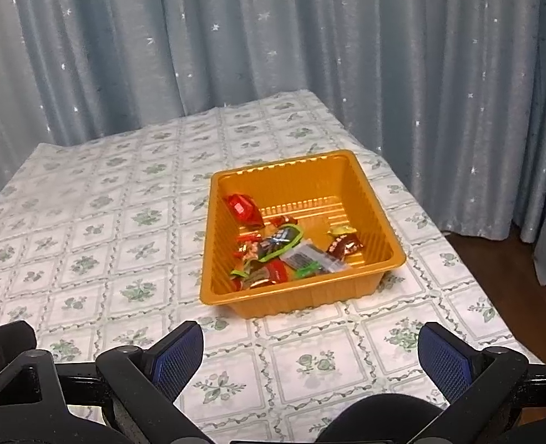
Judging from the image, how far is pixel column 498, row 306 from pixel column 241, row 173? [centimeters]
about 114.5 centimetres
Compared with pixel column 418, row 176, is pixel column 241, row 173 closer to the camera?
yep
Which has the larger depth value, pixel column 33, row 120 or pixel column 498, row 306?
pixel column 498, row 306
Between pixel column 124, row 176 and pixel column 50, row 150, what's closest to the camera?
pixel column 124, row 176
